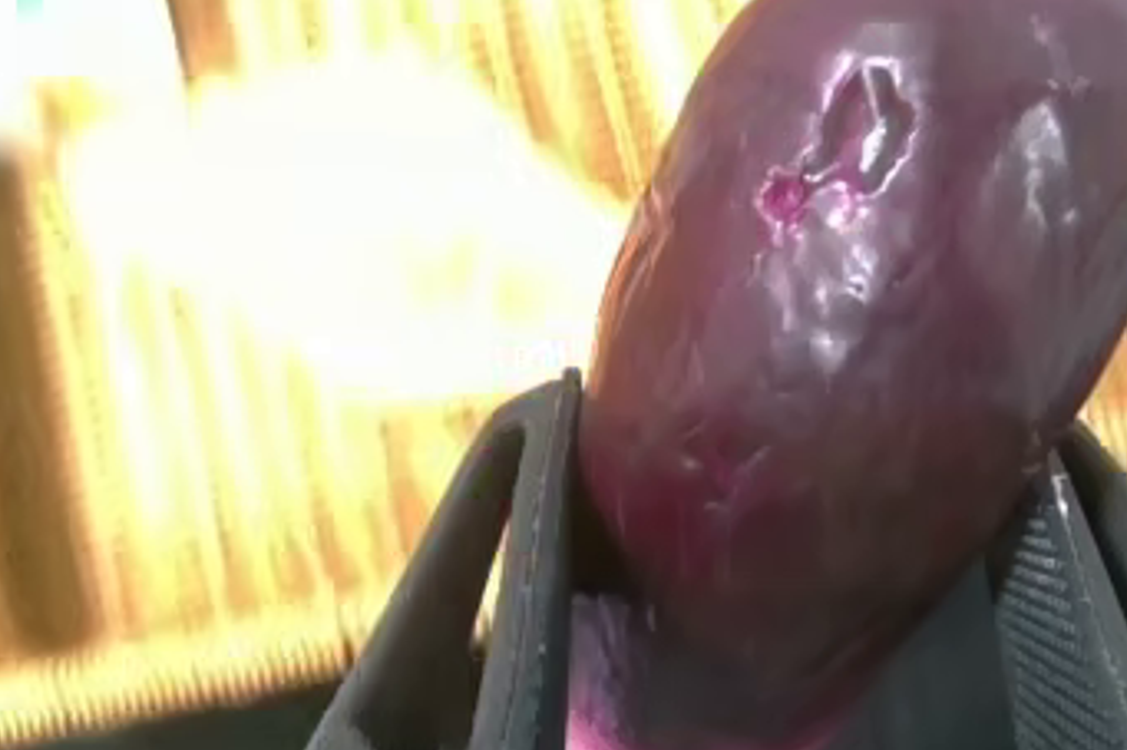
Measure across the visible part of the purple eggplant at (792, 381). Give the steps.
Actual size ≈ 4.3 cm
Edge pixels: (607, 289), (1018, 495)
Size in pixels = √((1018 − 607)² + (495 − 289)²) = 460 px
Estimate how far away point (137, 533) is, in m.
0.307
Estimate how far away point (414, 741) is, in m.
0.085
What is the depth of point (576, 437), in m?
0.115
